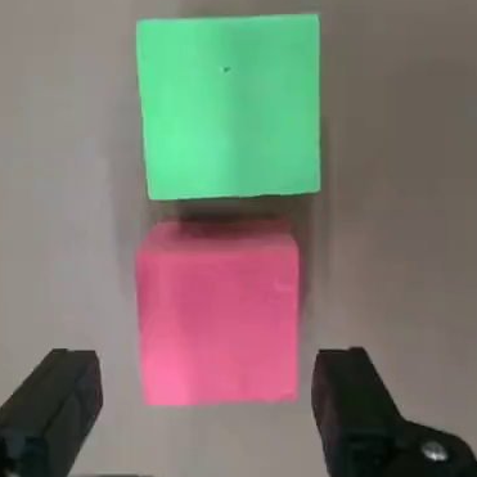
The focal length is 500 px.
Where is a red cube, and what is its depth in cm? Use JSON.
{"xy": [217, 309], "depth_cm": 18.1}
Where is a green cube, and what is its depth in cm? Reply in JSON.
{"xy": [228, 107], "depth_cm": 16.7}
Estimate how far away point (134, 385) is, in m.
0.244
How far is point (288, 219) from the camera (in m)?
0.231
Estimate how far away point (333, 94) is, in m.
0.222
